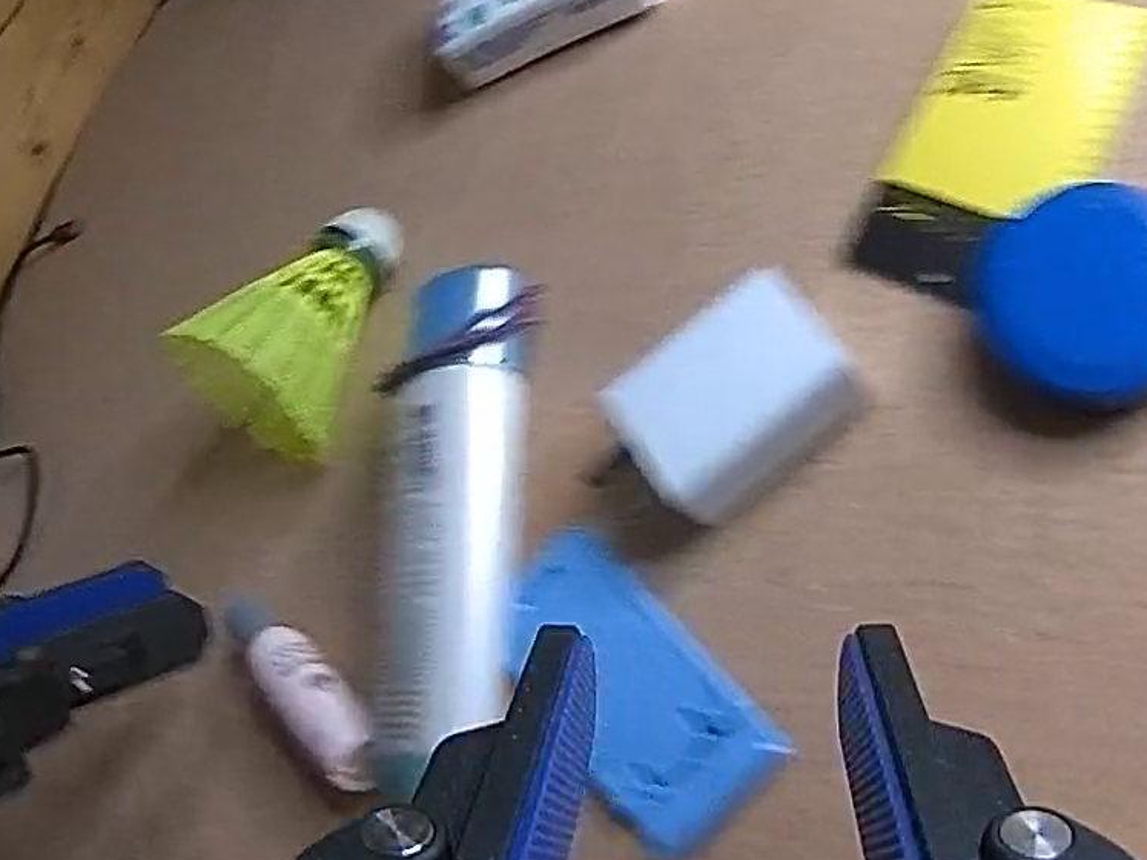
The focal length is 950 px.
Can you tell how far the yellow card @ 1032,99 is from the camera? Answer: roughly 21.4 cm
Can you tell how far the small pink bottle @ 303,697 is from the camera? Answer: roughly 22.2 cm
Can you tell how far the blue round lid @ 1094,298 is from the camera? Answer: roughly 17.9 cm
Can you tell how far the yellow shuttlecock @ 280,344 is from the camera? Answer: roughly 24.9 cm
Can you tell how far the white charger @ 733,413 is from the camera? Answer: roughly 19.3 cm
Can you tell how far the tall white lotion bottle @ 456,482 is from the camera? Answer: roughly 21.8 cm
